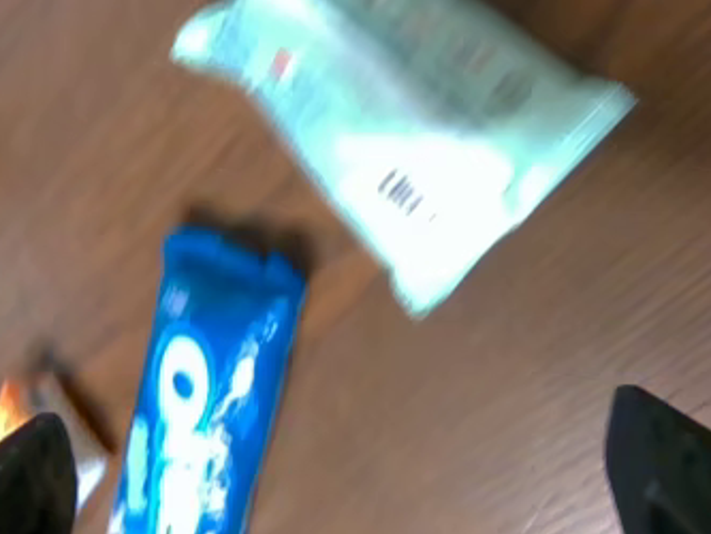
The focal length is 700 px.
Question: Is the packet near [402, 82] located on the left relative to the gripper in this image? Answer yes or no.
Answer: No.

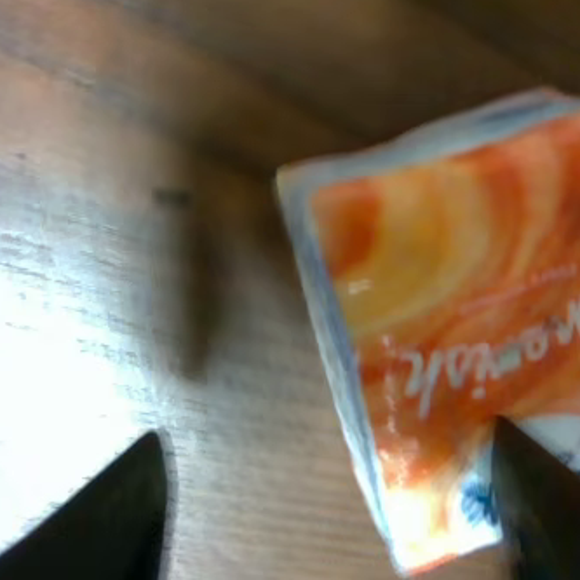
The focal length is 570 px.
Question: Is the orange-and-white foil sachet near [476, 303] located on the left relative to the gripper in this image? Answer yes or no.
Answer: No.

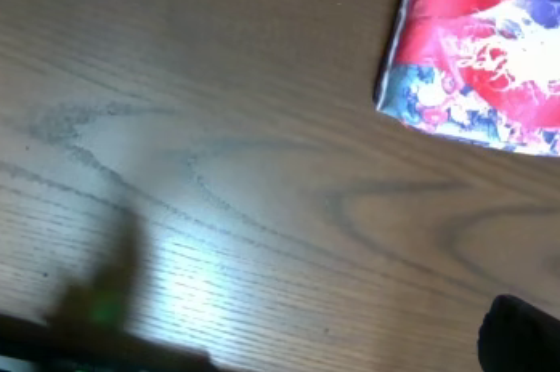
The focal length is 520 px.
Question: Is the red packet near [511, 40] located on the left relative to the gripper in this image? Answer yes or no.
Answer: No.

